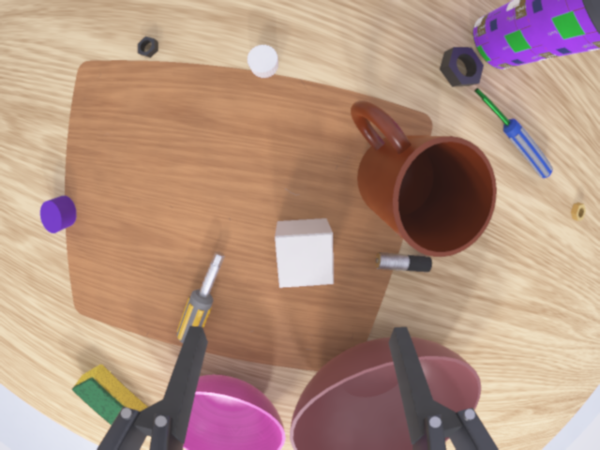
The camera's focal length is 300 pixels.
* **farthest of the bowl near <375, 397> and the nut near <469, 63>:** The bowl.
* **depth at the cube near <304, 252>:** 20.5 centimeters.
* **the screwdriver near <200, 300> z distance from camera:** 23.7 centimeters.
